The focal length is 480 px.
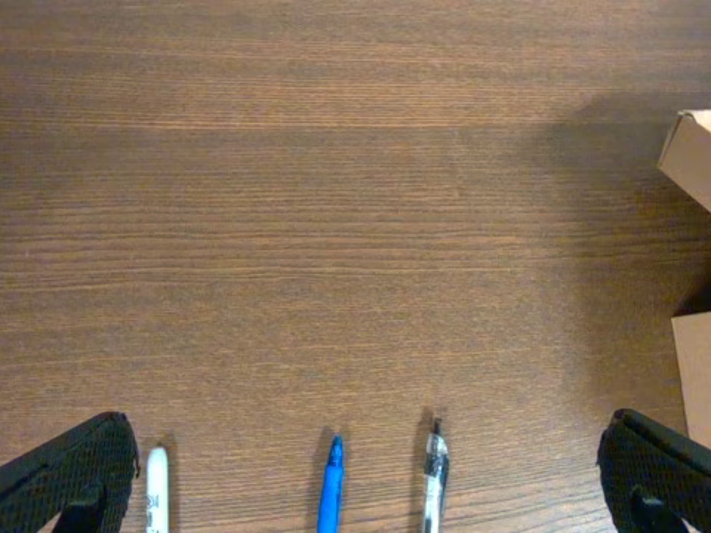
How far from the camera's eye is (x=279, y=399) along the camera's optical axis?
0.973ft

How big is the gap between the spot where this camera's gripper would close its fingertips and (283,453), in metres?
0.21

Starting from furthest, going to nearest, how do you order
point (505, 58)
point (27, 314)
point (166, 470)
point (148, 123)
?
point (505, 58) → point (148, 123) → point (27, 314) → point (166, 470)

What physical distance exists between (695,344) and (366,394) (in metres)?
0.21

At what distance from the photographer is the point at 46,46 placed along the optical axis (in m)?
0.34

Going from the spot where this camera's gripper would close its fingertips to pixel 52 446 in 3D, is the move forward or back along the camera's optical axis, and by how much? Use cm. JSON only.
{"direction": "back", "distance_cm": 1.7}

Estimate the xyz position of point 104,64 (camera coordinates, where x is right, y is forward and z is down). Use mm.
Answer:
(-174, 340, -141)

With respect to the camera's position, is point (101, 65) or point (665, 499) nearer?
point (665, 499)

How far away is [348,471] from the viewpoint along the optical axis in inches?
11.37

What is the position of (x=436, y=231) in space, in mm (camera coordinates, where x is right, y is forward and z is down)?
(55, 323, -23)

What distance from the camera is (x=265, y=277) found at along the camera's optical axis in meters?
0.31

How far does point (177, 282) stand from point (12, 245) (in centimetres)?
10.6

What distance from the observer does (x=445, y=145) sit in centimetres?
33.7

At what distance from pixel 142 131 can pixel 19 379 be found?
173 mm

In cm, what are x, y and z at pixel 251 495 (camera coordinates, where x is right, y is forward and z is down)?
(-6.1, 28.4, 13.5)

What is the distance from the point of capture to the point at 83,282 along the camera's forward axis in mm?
308

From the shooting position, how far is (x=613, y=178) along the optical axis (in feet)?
1.11

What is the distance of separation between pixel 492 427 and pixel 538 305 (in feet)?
0.28

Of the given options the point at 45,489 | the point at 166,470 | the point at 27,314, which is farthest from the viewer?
the point at 27,314

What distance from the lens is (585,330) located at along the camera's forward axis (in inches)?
12.32

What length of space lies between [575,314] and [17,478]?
1.030 ft

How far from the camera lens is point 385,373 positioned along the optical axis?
302 mm

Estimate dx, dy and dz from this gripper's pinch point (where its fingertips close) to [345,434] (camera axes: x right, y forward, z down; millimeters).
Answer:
(-9, 198, 69)

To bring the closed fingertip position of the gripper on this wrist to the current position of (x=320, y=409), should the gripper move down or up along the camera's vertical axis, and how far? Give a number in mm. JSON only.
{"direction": "down", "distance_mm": 54}

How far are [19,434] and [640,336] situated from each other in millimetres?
392

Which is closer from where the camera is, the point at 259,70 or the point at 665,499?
the point at 665,499

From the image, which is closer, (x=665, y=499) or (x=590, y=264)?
(x=665, y=499)
